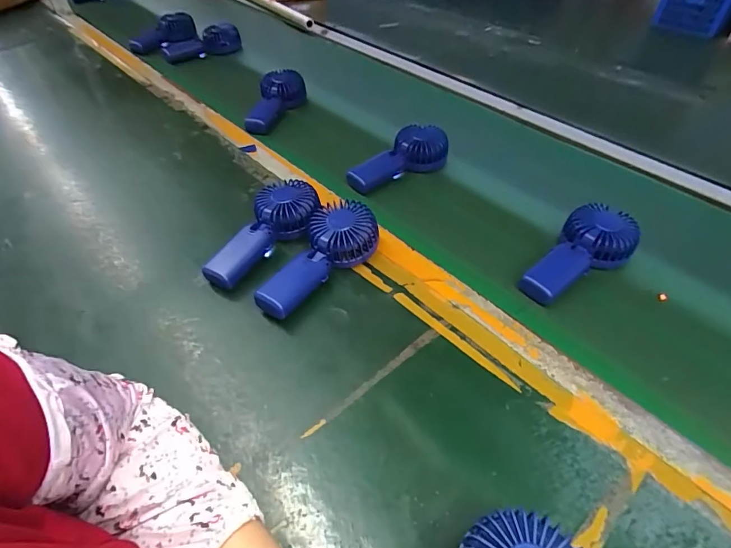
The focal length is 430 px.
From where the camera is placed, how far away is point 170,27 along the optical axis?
0.949m

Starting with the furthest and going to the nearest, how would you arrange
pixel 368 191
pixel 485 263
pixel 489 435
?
pixel 368 191 > pixel 485 263 > pixel 489 435

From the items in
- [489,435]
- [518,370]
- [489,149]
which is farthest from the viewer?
[489,149]

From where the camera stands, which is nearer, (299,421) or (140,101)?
(299,421)

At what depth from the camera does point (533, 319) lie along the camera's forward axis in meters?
0.514

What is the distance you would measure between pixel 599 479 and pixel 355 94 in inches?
36.49

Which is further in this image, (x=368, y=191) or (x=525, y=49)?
(x=525, y=49)

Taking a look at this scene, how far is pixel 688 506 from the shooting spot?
34.8 centimetres

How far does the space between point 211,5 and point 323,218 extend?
1.132 metres

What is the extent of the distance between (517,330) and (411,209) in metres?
0.228

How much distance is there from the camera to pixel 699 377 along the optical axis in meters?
0.448

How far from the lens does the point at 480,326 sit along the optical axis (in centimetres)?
47.4

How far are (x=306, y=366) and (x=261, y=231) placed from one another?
0.625ft

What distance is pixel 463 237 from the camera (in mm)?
580

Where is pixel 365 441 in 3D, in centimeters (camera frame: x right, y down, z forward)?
(0.0, 15.1, 38.5)

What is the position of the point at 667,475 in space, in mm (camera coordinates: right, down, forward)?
(258, 172, 364)

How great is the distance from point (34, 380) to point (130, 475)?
102 mm

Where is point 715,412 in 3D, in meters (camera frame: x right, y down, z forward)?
(0.350, 0.139, 0.427)

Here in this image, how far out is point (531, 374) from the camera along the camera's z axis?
1.424 ft

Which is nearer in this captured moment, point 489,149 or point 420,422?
point 420,422

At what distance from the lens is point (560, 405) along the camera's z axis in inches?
16.14

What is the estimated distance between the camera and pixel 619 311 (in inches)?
19.63

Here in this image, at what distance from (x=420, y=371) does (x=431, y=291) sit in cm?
11.1
